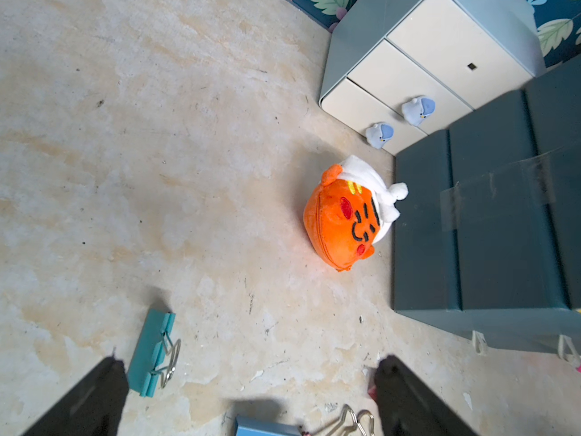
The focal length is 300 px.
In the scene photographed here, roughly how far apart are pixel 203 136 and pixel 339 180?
0.461 ft

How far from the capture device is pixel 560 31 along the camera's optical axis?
0.45 metres

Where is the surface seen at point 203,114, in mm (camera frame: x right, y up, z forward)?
(-92, 101, 297)

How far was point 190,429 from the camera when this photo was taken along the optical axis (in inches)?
8.81

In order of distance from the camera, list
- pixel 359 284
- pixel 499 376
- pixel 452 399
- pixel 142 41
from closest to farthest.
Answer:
pixel 142 41 < pixel 359 284 < pixel 452 399 < pixel 499 376

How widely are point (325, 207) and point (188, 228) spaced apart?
0.410 ft

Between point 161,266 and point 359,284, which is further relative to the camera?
point 359,284

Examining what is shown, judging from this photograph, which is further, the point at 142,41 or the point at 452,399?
the point at 452,399

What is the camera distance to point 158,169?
0.845ft

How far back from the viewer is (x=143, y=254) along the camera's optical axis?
9.22 inches

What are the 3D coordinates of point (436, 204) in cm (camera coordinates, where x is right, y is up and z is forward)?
(16.1, 1.5, 35.6)

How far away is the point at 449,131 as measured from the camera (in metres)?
0.37

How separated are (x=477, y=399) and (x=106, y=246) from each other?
44.8cm

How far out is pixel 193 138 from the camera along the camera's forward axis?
28.3 cm

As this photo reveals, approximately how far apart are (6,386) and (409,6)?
417 millimetres

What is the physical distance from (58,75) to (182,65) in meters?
0.12

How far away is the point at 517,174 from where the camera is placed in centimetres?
29.4

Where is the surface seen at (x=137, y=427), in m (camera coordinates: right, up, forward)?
(-0.108, -0.137, 0.206)

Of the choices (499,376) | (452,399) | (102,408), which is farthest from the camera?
(499,376)

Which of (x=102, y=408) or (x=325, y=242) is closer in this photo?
(x=102, y=408)

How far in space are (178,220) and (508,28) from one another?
359 millimetres

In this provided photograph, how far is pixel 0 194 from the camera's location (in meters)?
0.19

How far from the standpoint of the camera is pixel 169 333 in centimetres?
21.2
